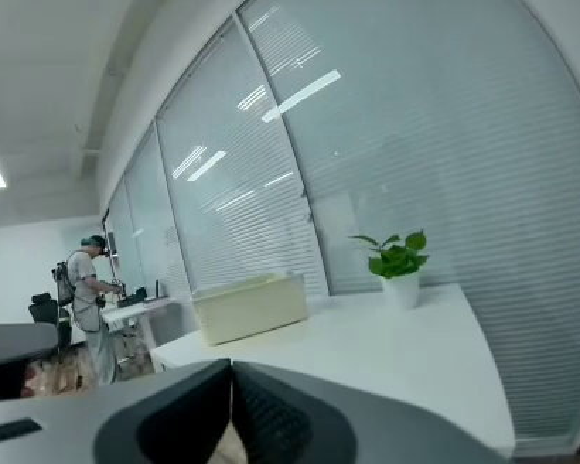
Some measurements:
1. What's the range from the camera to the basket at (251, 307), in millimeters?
Estimated at 555 mm.
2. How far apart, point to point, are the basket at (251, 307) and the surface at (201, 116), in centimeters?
About 122.6 cm apart.
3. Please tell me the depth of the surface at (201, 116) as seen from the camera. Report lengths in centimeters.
The camera is 120.3 cm from the surface at (201, 116).
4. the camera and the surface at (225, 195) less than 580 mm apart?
No
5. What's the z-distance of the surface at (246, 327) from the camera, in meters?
Estimated at 0.544 m.
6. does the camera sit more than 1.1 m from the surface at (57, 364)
Yes
